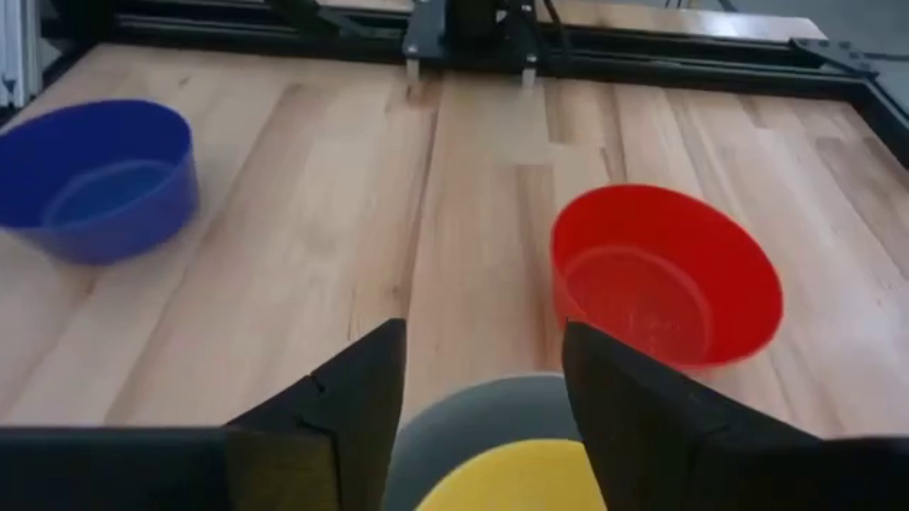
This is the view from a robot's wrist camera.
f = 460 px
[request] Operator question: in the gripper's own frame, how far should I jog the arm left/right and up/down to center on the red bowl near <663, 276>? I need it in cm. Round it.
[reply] Right 12cm, then down 6cm.
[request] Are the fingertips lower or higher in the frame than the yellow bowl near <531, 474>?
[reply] Higher.
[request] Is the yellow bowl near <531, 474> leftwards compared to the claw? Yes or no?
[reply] No.
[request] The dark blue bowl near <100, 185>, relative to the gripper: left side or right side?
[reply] Left.
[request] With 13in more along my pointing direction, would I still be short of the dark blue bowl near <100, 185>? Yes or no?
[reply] No.
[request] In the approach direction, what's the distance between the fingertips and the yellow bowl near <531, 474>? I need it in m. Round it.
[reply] 0.03m.
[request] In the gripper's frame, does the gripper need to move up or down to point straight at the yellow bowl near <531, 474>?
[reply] Down.
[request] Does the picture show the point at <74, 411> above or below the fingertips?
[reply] Below.
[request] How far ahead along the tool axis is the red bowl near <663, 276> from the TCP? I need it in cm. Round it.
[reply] 17cm.
